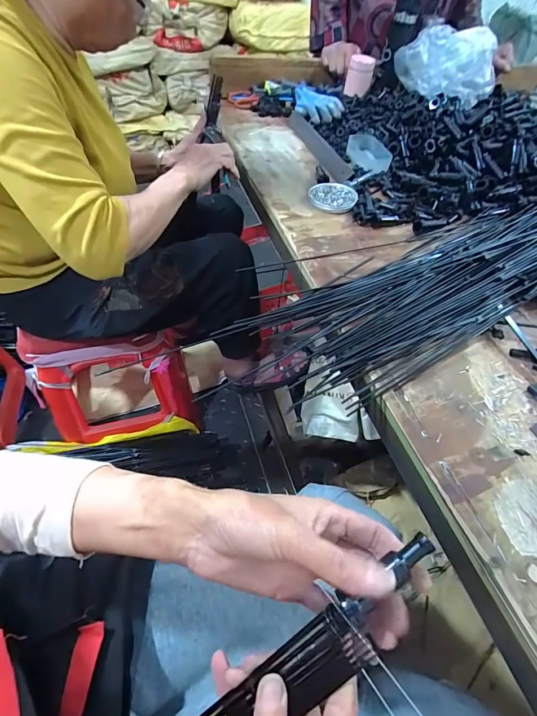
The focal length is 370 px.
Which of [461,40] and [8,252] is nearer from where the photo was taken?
[8,252]

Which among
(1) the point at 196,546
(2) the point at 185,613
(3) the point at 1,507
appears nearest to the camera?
(1) the point at 196,546

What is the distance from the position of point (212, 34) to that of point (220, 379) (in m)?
1.61

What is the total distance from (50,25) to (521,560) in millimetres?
855

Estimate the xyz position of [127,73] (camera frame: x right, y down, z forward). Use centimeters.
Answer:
(-65.9, -133.3, 172.8)

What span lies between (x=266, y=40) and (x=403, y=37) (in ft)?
3.37

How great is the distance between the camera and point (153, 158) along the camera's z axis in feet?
2.58

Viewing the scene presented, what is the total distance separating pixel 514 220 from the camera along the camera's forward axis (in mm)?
630

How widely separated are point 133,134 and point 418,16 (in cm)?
156.7

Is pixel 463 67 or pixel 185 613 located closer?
pixel 185 613

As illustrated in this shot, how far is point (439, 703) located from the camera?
0.32m

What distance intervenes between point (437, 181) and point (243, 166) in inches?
15.11

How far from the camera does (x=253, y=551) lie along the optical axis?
223 mm

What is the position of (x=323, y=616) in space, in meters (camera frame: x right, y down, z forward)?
(0.034, 0.160, 0.228)

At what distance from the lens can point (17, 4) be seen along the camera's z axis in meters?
0.47

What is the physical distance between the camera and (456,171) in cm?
71.2

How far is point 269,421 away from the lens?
3.679 feet

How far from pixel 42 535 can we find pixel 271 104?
40.61 inches

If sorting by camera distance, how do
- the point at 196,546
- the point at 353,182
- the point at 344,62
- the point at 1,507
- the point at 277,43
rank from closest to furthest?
the point at 196,546, the point at 1,507, the point at 353,182, the point at 344,62, the point at 277,43

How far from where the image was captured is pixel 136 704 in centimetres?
33.5

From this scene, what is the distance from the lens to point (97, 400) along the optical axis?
3.944ft

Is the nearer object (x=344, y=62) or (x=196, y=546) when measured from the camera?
(x=196, y=546)

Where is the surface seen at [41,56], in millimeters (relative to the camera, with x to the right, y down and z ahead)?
(-289, -384, 469)
